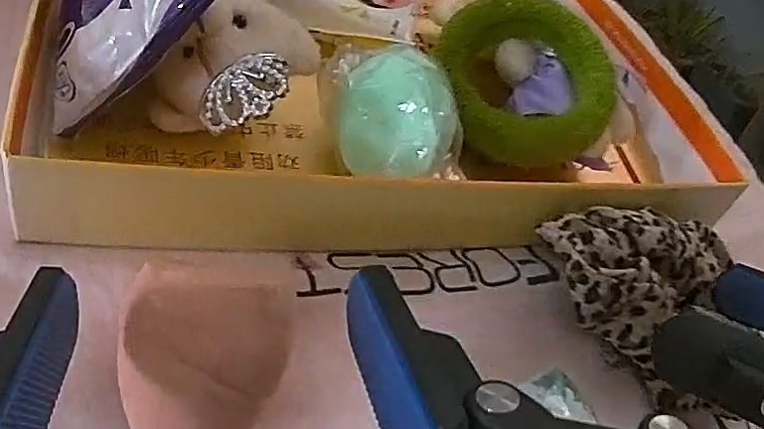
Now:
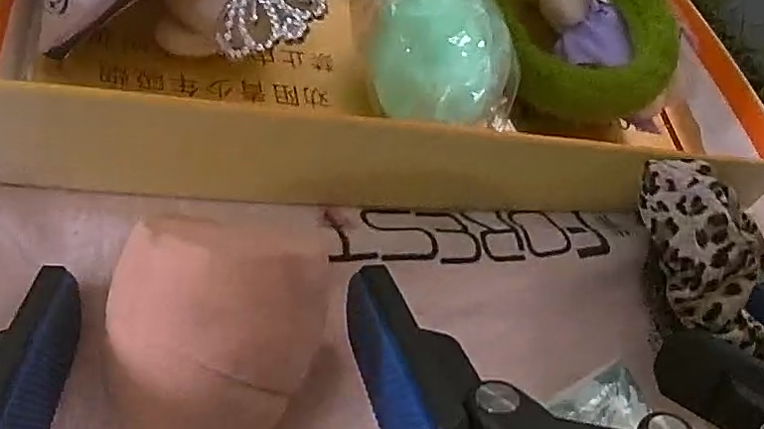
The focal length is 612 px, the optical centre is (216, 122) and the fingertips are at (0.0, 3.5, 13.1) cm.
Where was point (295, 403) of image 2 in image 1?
[273, 408]
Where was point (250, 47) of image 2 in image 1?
[226, 123]
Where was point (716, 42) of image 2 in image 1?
[673, 77]
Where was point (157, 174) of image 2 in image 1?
[154, 229]
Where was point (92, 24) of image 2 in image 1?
[96, 109]
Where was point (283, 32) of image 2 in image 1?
[252, 110]
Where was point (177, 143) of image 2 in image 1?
[170, 203]
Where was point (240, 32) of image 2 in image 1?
[218, 111]
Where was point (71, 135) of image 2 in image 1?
[83, 199]
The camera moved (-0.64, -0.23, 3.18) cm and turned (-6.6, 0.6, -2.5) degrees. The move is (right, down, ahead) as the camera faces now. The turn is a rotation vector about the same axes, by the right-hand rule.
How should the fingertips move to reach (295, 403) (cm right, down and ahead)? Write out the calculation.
In image 1: (273, 408)
Lens distortion: noticeable, but triangulation still works here
Corrected for the turn = (273, 408) rotated by (6.6, -0.6, 2.5) degrees = (254, 328)
Parallax in y = 328 - 403 = -75 px
Pixels from centre = 328 - 122 = 206 px
Depth = (focal length * move down - pixels from centre * move ahead) / parallax = (612 * (-0.23) - 206 * 3.18) / (-75) = (-140.76 - 655.08) / (-75) = -795.84 / (-75) = 10.6 cm
Right of the camera: about 1.5 cm
Down from the camera: about 5.3 cm
From the fingertips = (right, down, depth) - fingertips = (1.5, 5.3, 10.6) - (0.0, 3.5, 13.1) = (1.5, 1.8, -2.5) cm
Would the fingertips close on that exact spot? maybe
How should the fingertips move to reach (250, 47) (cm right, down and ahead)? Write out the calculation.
In image 1: (226, 123)
Lens distortion: small
Corrected for the turn = (226, 123) rotated by (6.6, -0.6, 2.5) degrees = (221, 53)
Parallax in x = 221 - 250 = -29 px
Pixels from centre = 221 - 216 = 5 px
Depth = (focal length * move right - pixels from centre * move ahead) / parallax = (612 * (-0.64) - 5 * 3.18) / (-29) = (-391.68 - 15.9) / (-29) = -407.58 / (-29) = 14.1 cm
Right of the camera = (x - centre x) * depth / focal length = (250 - 216) * 14.1 / 612 = 0.8 cm
Down from the camera = (y - centre y) * depth / focal length = (47 - 122) * 14.1 / 612 = -1.7 cm
From the fingertips = (right, down, depth) - fingertips = (0.8, -1.7, 14.1) - (0.0, 3.5, 13.1) = (0.8, -5.2, 1.0) cm
Would the fingertips close on that exact spot? no
